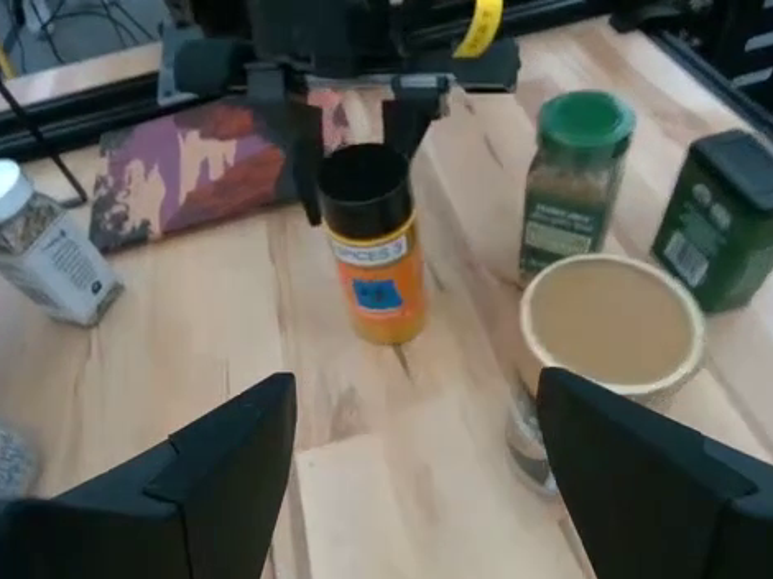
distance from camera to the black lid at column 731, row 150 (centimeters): 25.8
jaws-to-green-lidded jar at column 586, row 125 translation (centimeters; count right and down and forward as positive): [+8.7, -4.8, +16.5]
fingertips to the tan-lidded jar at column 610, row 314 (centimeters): 10.5
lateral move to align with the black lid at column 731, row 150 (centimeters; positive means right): +16.2
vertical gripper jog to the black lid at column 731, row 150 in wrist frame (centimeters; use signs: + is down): -3.7
